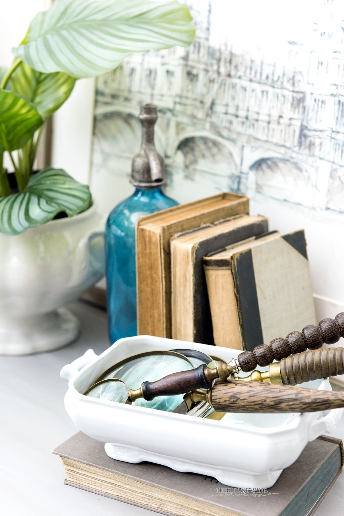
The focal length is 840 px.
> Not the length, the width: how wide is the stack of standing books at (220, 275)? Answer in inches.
8.1 inches.
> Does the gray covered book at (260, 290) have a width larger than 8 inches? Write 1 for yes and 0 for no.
0
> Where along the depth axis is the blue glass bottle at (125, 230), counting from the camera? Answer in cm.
104.3 centimeters.
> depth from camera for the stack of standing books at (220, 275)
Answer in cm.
93.0 centimeters.
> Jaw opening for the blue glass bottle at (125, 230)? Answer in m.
0.089 meters.
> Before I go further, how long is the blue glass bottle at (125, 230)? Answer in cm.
30.0 centimeters.
